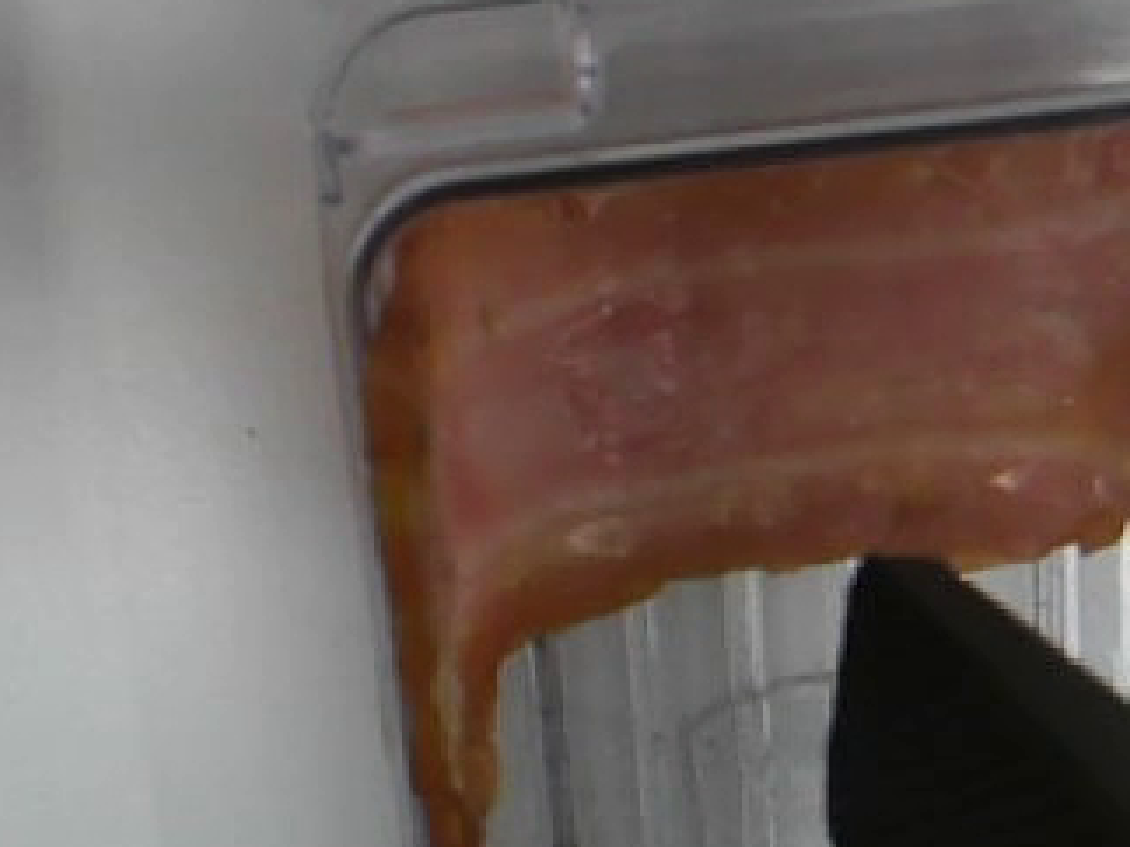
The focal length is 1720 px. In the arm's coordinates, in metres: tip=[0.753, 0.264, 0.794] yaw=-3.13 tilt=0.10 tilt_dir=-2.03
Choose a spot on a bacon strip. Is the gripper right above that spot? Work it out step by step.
Bacon strip: at (641, 383)
Spot straight below the gripper: (330, 382)
Offset right in the image ≈ 0.031 m
Offset up in the image ≈ 0.002 m
Image right, in the arm's axes = (cos(yaw), sin(yaw)) = (cos(-3.13), sin(-3.13)) = (-1.000, -0.012)
Image up, in the arm's axes = (-sin(yaw), cos(yaw)) = (0.012, -1.000)
Move = offset right × image right + offset up × image up = 0.031 × (-1.000, -0.012) + 0.002 × (0.012, -1.000) = (-0.031, -0.002) m
Goal = tip + move = (0.753, 0.264) + (-0.031, -0.002) = (0.722, 0.262) m
Distance to move = √((-0.031)² + (-0.002)²) = 0.031 m
Lined up (within 0.02 m)? 0.031 ≥ 0.02, so no
